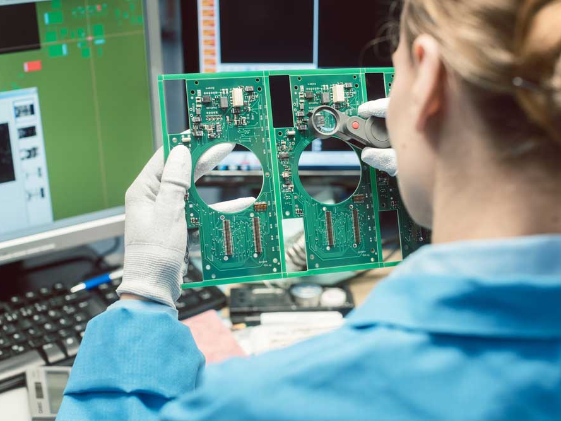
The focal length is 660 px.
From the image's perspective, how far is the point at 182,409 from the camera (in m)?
0.55

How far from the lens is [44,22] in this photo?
3.37 ft

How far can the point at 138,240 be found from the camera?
0.81 meters

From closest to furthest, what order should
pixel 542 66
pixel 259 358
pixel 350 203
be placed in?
pixel 542 66, pixel 259 358, pixel 350 203

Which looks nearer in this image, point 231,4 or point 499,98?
point 499,98

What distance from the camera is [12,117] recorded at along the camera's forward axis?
1.02 metres

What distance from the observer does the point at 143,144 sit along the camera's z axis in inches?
46.1

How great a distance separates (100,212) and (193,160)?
0.38 meters

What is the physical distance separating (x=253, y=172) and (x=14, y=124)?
41 centimetres

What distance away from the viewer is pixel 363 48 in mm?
1162

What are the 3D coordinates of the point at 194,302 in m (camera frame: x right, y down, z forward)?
(-0.15, 0.15, 1.12)

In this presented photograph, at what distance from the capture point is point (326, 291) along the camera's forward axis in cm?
116

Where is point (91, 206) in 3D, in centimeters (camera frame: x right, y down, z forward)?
(-33, -1, 116)

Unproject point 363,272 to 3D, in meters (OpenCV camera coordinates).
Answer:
(0.16, 0.12, 1.25)

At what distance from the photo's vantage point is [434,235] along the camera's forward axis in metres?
0.59

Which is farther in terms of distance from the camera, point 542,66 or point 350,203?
point 350,203

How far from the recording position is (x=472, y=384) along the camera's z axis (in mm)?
482

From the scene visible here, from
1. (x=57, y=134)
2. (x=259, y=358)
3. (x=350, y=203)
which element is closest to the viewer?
(x=259, y=358)

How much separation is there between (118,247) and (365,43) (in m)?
0.61

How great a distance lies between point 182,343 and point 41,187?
466mm

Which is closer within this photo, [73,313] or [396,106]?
[396,106]

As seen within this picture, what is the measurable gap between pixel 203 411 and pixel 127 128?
72 cm

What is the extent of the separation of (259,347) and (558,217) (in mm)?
594
